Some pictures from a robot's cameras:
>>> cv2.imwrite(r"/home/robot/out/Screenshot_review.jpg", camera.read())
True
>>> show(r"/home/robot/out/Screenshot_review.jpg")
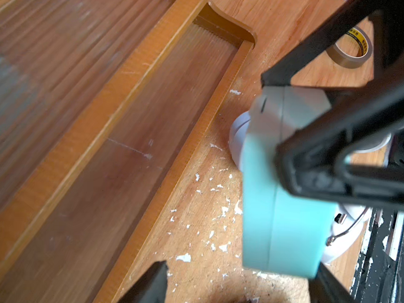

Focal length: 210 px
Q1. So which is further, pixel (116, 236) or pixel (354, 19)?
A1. It would be pixel (116, 236).

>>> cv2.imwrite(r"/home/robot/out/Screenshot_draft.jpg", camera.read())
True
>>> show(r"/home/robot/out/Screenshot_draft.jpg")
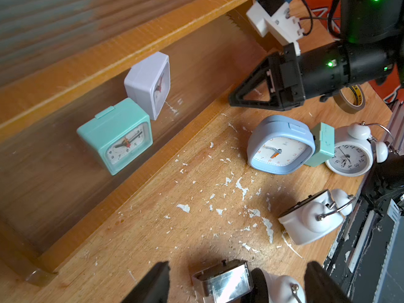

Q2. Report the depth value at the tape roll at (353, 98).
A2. I'd say 49.0cm.

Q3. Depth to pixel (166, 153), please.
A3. Around 30.3cm.

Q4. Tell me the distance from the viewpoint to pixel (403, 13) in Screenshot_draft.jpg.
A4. Roughly 16.2cm from the viewpoint.

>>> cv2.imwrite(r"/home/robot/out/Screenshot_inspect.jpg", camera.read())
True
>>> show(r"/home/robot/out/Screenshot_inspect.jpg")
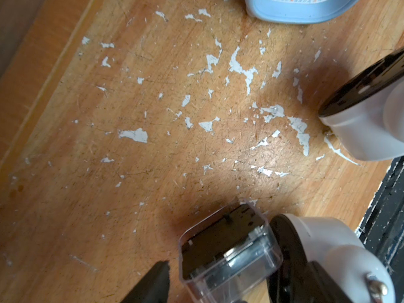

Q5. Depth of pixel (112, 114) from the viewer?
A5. Somewhere near 15.6cm.

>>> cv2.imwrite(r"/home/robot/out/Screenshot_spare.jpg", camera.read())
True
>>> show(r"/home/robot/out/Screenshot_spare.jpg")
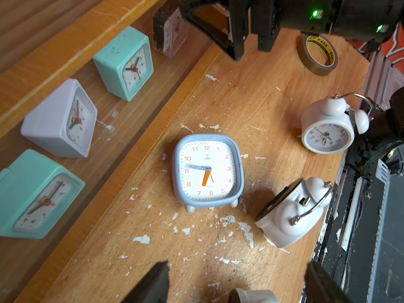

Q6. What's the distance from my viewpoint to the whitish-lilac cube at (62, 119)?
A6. 20.7cm from the camera.

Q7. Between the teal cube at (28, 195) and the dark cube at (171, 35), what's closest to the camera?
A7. The teal cube is closest.

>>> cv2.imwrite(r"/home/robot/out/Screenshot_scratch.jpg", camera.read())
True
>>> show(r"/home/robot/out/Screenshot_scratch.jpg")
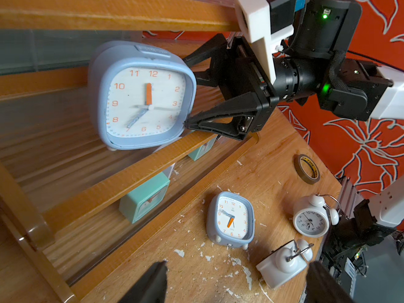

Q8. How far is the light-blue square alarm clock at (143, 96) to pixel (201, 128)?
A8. Roughly 7.9cm.

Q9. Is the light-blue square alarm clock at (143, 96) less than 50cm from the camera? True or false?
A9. true

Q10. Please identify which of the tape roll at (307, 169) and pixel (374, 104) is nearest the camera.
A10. Pixel (374, 104) is closer to the camera.

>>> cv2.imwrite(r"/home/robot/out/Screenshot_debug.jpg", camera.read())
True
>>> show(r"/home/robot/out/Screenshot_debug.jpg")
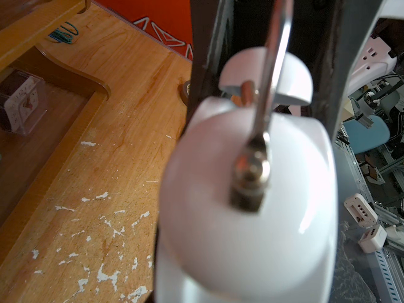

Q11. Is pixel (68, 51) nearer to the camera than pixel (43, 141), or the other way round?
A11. pixel (43, 141)

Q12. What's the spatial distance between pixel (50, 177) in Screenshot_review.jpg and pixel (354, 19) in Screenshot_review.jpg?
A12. About 18.3cm apart.

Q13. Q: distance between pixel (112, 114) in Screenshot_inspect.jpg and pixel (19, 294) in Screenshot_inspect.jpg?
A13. That's roughly 12.8cm.

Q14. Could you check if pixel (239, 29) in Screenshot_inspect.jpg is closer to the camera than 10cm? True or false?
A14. false

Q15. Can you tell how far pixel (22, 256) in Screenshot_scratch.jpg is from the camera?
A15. About 28.1cm from the camera.

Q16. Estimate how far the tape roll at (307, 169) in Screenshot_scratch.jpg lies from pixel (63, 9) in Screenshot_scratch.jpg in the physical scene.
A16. Just about 69.6cm.

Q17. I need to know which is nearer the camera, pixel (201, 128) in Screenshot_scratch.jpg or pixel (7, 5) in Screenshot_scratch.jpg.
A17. The closer one is pixel (7, 5) in Screenshot_scratch.jpg.

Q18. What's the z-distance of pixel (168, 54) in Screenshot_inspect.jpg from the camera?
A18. About 15.6cm.

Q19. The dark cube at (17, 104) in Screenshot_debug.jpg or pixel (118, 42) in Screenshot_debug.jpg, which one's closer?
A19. Looks like the dark cube at (17, 104) in Screenshot_debug.jpg.

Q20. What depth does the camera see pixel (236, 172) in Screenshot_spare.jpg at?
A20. It's 28.5cm away.

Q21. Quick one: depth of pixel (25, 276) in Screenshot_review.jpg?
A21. Somewhere near 26.7cm.

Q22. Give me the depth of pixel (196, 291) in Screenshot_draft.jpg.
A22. 24.5cm or so.

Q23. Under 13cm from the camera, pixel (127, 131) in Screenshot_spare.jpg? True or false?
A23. false

